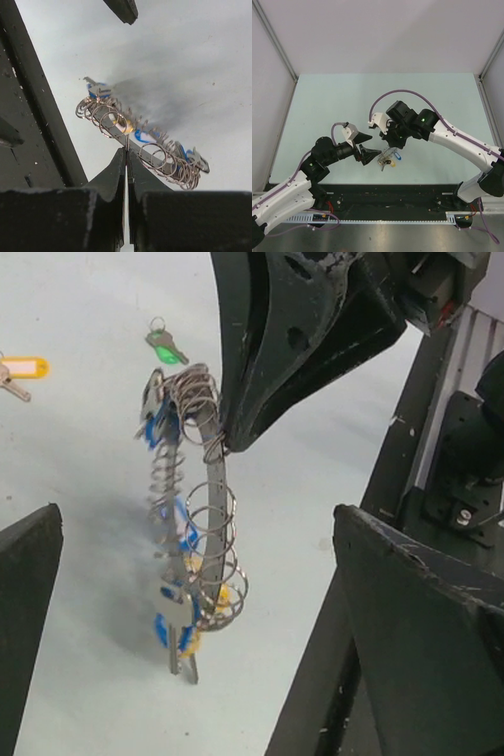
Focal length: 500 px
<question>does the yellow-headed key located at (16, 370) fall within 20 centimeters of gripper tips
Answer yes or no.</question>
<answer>no</answer>
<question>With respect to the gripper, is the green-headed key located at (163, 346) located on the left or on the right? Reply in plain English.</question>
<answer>The green-headed key located at (163, 346) is positioned to the gripper's left.</answer>
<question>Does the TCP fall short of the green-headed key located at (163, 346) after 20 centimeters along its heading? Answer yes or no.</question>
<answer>yes</answer>
